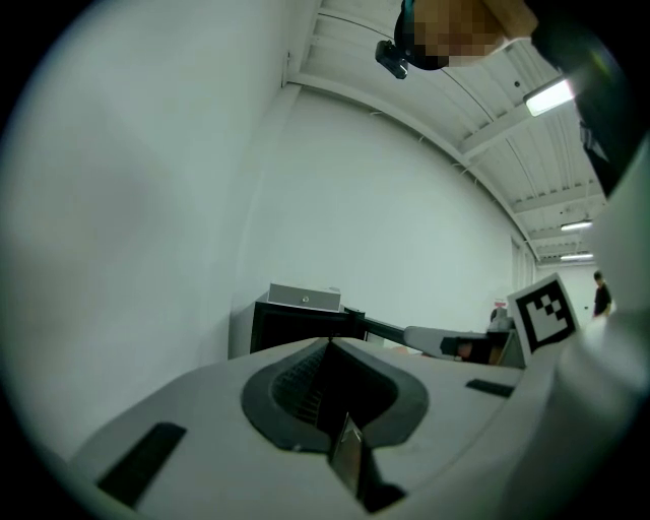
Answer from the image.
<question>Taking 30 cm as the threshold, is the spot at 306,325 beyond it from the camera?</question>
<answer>Yep.</answer>
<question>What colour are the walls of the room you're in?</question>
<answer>White</answer>
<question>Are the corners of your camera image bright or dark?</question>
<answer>Dark</answer>
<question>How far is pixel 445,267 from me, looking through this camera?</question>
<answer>119 cm.</answer>
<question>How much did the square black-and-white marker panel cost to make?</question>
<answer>I can't tell that from the photo.</answer>
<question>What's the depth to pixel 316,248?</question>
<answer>91 cm.</answer>
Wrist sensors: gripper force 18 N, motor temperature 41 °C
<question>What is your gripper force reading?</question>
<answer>18 N</answer>
